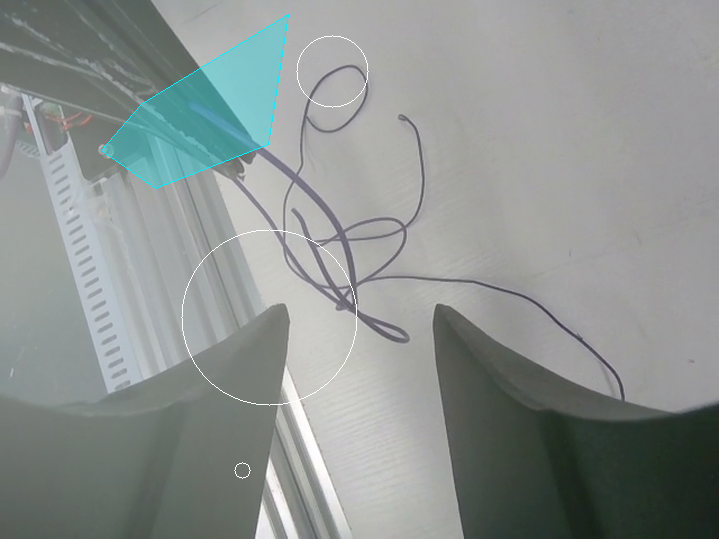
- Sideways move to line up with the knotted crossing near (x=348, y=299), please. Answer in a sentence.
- To be in line with the knotted crossing near (x=348, y=299), the fingertips should slide 0.008 m left.
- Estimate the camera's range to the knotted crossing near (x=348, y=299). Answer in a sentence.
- Looking through the camera, the knotted crossing near (x=348, y=299) is about 0.338 m away.
